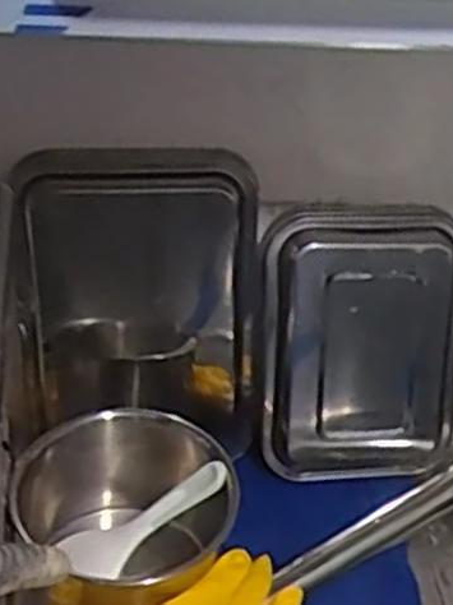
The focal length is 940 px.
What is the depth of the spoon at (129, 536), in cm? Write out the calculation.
Opposite edges: (69, 562), (227, 479)
Real size parallel to the image plane ≈ 15.0 cm
Apparent size = sqrt((227 - 69)^2 + (562 - 479)^2) = 178 px
Distance from the camera = focal length * real size / apparent size = 940 * 15.0 / 178 = 79.2 cm
